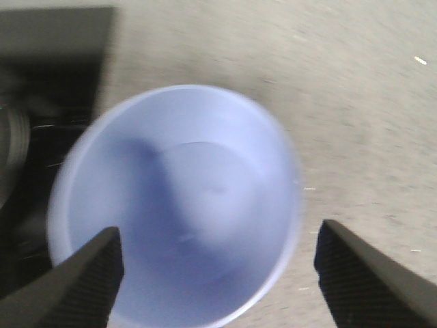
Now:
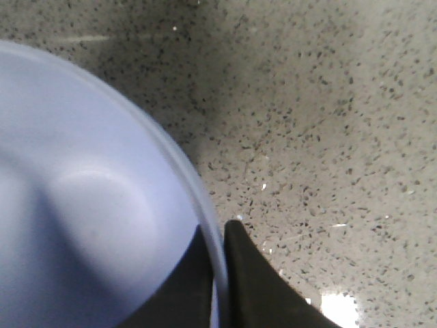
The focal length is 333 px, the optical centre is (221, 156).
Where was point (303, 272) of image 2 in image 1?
hidden
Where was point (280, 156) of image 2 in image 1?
[319, 167]
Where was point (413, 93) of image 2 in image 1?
[403, 131]
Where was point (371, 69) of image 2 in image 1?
[375, 117]
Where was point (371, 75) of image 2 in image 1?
[375, 120]
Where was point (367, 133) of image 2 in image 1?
[376, 154]
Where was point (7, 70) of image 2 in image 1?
[186, 91]
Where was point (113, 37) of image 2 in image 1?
hidden
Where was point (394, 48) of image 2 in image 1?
[388, 106]
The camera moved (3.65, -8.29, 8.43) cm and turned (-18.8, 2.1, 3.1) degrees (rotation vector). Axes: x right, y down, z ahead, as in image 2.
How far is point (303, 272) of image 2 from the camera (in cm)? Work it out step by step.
Match in image 1: hidden, so can't triangulate
Depth by eye ≈ 17.5 cm
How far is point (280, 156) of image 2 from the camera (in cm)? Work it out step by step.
Match in image 1: (319, 167)
Lens distortion: small
Corrected for the turn = (319, 167) rotated by (18.8, -2.1, -3.1) degrees = (307, 50)
Shift in y = 50 - 156 = -106 px
Pixels from centre = 50 - 156 = -106 px
Depth = (focal length · move down - pixels from centre · move ahead) / shift = (333 · (-8.29) - (-106) · 8.43) / (-106) = (-2760.57 - (-893.58)) / (-106) = -1866.99 / (-106) = 17.6 cm
